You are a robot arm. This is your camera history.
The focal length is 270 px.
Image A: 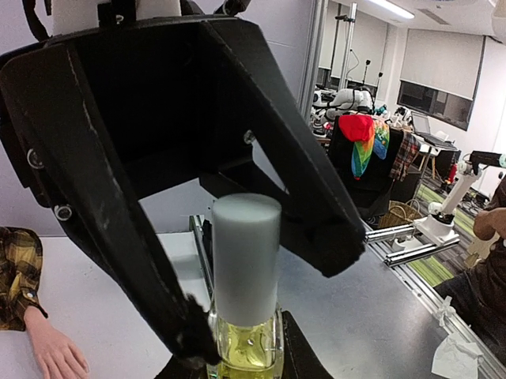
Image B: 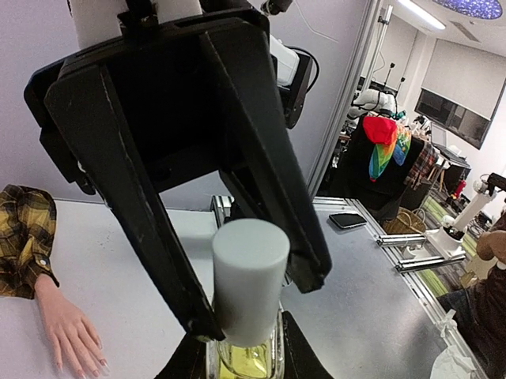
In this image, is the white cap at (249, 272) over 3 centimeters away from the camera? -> yes
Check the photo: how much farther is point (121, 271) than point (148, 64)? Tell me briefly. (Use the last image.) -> 44.8 centimeters more distance.
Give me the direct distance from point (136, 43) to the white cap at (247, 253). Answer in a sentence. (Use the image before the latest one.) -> They're about 6.9 centimeters apart.
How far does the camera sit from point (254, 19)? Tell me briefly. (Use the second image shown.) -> Looks like 9.3 centimeters.
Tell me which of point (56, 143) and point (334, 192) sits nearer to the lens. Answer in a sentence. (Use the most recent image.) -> I'd say point (56, 143).
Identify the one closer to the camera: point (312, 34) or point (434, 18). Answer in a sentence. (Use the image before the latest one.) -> Point (312, 34) is nearer the lens.
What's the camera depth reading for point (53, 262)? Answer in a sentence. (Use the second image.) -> That's 47.9 centimeters.
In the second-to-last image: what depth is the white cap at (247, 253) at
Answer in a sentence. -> Its depth is about 5.6 centimeters.
